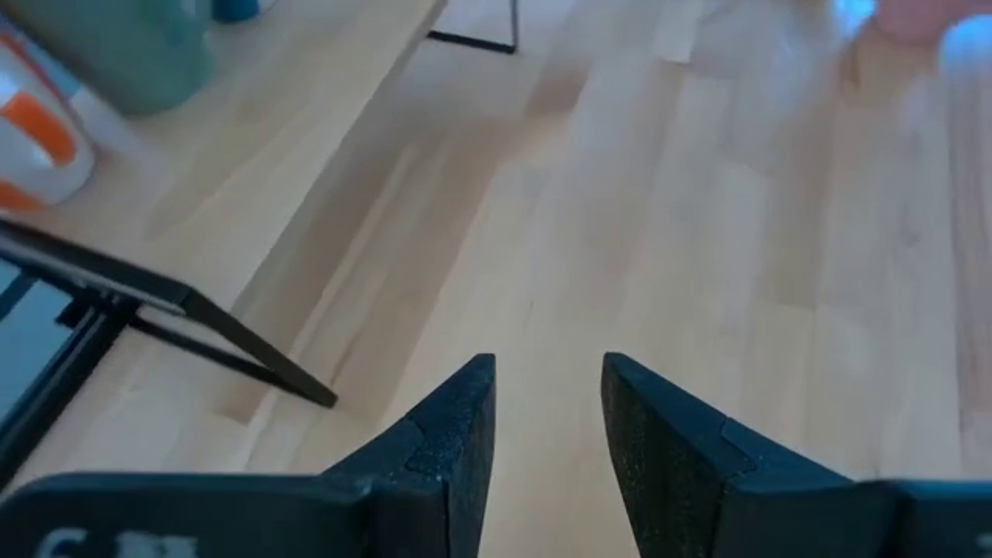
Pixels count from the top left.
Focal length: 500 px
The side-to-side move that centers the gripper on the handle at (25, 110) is twenty-three centimetres left.
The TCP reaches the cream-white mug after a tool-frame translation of twenty-three centimetres left, three centimetres up and fifteen centimetres forward.
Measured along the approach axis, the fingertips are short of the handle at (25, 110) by fourteen centimetres.
